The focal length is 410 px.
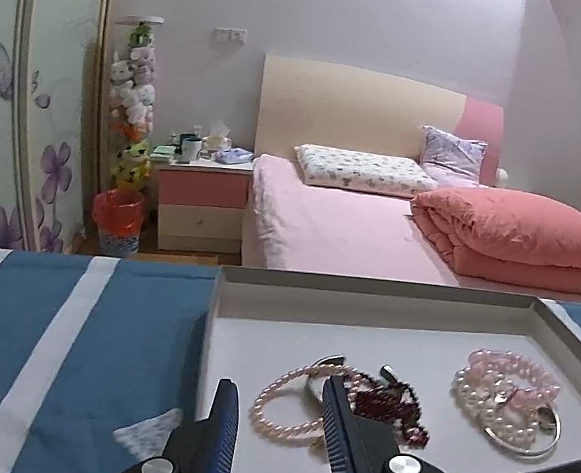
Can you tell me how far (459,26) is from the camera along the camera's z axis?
207.0 cm

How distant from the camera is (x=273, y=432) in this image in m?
0.215

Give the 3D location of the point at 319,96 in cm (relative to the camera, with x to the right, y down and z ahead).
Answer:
(15.6, -75.2, 209.4)

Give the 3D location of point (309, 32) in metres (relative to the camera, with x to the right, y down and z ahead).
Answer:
(0.104, -1.112, 2.017)

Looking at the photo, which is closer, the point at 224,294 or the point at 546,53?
the point at 224,294

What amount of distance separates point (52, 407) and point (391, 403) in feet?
0.693

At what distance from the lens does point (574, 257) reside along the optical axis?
1.166m

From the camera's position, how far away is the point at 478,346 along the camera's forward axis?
13.03 inches

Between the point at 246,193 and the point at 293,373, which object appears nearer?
the point at 293,373

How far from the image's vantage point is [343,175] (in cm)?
182.3

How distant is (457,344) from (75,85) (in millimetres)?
1922

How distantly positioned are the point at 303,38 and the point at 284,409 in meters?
2.148

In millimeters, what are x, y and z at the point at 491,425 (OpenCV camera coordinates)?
(138, 124, 231)

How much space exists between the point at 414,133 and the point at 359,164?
515mm

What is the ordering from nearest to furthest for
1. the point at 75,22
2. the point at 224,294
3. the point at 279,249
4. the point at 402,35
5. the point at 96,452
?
the point at 96,452 → the point at 224,294 → the point at 279,249 → the point at 75,22 → the point at 402,35

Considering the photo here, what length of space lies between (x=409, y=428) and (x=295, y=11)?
7.195 ft

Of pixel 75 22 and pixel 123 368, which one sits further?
pixel 75 22

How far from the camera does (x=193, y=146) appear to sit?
1957 millimetres

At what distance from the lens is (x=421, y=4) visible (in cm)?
200.5

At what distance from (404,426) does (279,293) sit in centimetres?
15.1

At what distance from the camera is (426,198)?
152.7cm

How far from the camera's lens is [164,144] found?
6.981 ft

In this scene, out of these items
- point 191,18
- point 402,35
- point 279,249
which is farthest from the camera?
point 402,35
